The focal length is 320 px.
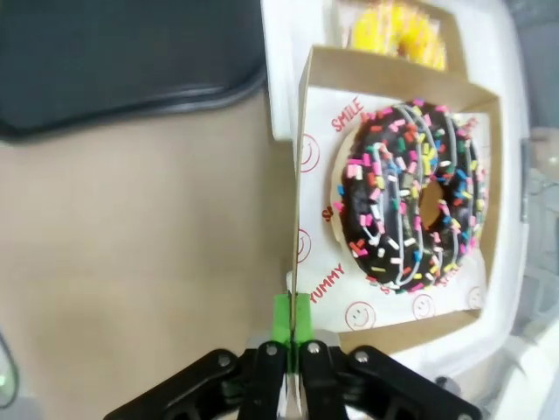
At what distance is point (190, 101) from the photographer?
213mm

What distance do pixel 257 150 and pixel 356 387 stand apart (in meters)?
0.19

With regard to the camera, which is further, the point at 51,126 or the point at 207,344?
the point at 207,344

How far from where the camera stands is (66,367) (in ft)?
0.75

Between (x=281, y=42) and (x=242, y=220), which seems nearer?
(x=281, y=42)

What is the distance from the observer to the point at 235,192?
239mm

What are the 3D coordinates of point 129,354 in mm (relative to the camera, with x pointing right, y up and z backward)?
(-133, -122, -240)

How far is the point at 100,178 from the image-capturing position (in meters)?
0.21

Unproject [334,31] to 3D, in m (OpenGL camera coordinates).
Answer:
(0.044, 0.149, -0.223)

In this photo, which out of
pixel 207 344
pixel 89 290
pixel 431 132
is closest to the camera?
pixel 431 132

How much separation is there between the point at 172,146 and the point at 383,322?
7.29 inches

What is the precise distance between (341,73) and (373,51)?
117mm

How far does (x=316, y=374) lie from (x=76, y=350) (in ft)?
0.84

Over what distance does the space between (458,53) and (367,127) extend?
213 mm

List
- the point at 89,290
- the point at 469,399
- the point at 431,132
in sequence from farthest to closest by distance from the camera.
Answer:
the point at 469,399 > the point at 89,290 > the point at 431,132

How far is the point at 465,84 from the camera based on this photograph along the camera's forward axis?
0.408 feet

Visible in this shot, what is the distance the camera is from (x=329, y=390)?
0.08 metres

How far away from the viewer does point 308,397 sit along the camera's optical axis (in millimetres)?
75

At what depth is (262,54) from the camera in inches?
8.80

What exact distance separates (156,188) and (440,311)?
21.1cm

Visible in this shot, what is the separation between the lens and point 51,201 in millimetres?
206

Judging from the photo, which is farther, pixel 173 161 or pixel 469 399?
pixel 469 399

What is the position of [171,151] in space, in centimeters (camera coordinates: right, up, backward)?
(-8.1, 4.8, -22.3)
